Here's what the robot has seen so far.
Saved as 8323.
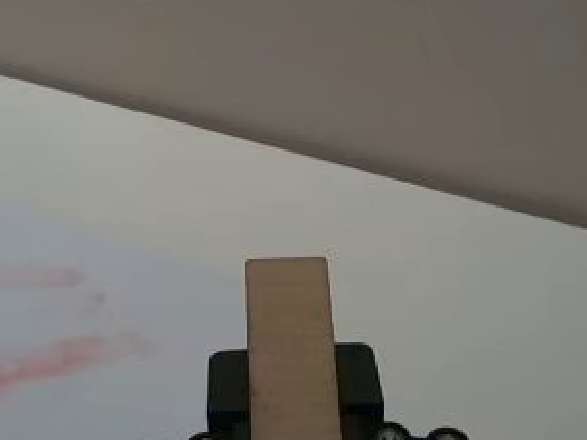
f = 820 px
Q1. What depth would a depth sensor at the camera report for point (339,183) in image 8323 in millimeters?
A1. 423 millimetres

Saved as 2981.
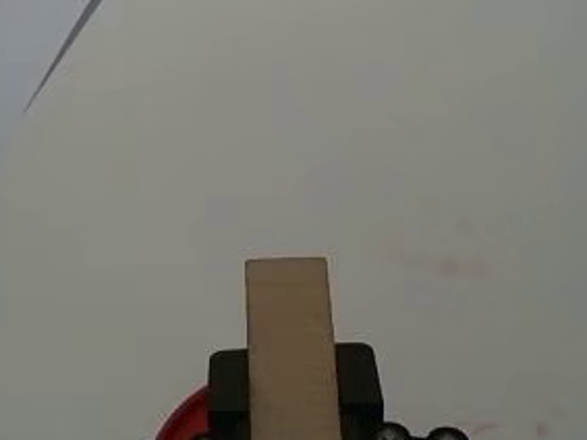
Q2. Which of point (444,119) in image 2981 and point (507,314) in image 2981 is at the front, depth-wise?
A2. Point (507,314) in image 2981

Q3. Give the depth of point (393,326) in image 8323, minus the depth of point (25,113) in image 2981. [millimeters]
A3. 89 millimetres

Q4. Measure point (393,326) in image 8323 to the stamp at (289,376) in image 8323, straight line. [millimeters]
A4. 209 millimetres

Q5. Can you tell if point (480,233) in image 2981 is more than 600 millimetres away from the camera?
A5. Nope

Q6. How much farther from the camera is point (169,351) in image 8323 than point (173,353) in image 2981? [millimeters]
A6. 117 millimetres

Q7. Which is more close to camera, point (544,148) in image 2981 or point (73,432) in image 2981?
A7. Point (73,432) in image 2981

